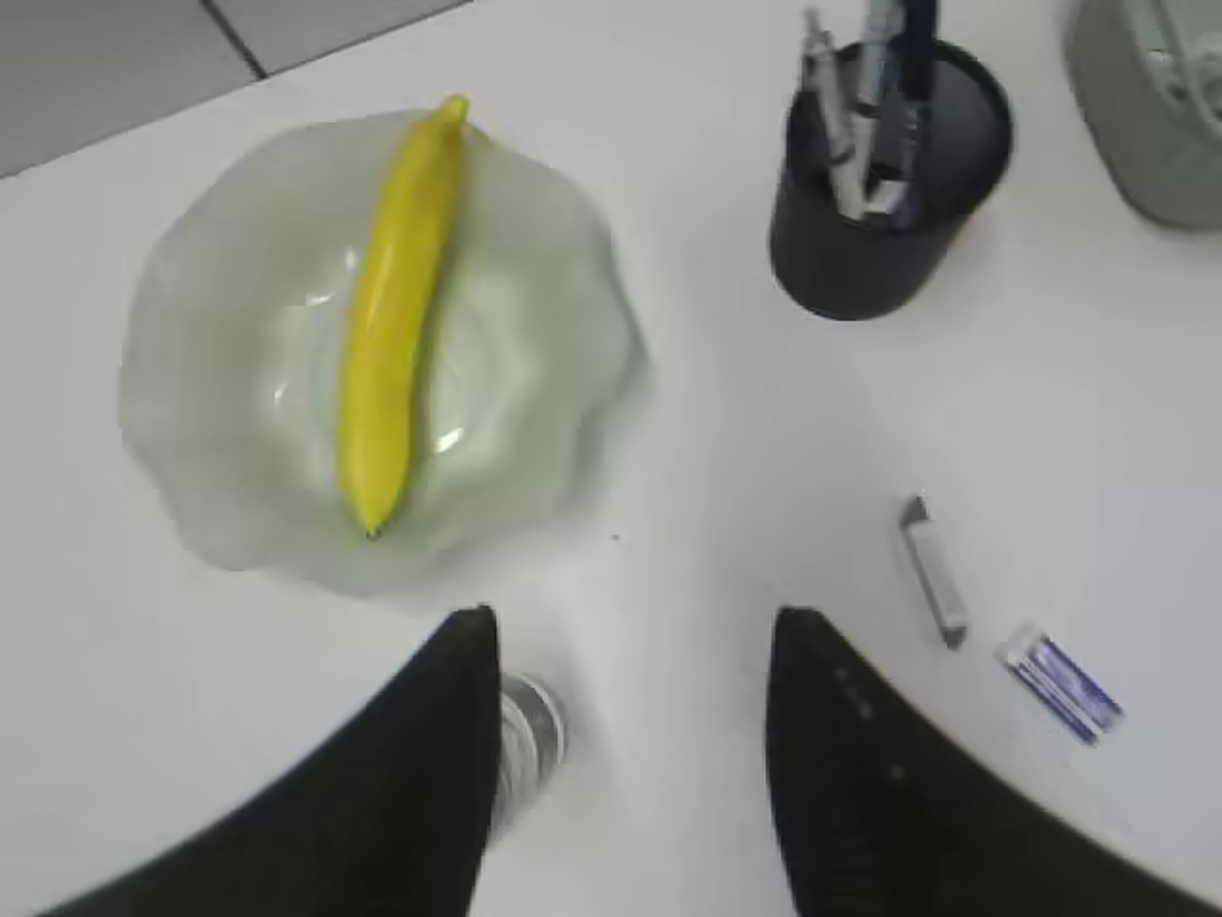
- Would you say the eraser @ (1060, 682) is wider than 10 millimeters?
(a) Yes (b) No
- a
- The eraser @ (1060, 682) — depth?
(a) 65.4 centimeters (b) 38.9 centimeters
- b
